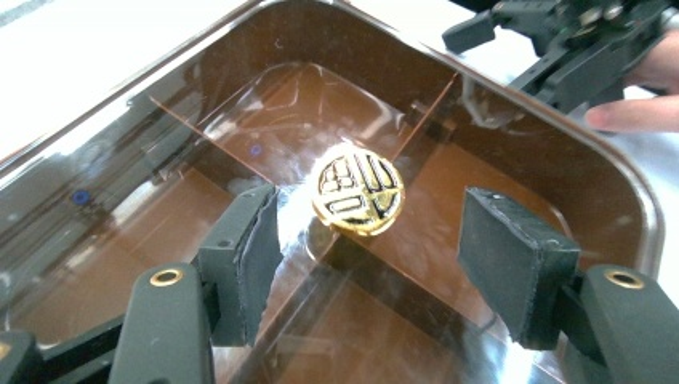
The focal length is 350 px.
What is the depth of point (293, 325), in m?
0.181
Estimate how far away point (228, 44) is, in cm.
21.5
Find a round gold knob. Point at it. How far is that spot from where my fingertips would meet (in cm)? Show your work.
Where the fingertips would meet: pixel (369, 215), depth ≈ 11.4 cm
Round gold knob: pixel (357, 191), depth ≈ 12.3 cm
Forward = object depth − fingertip depth = 12.3 − 11.4 = 0.9 cm
Right of the fingertips ≈ -0.3 cm
Down from the fingertips ≈ -0.8 cm
Straight-line distance = √(forward² + right² + down²) = √(0.9² + (-0.3)² + (-0.8)²) = 1.2 cm
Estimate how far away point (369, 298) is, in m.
0.192
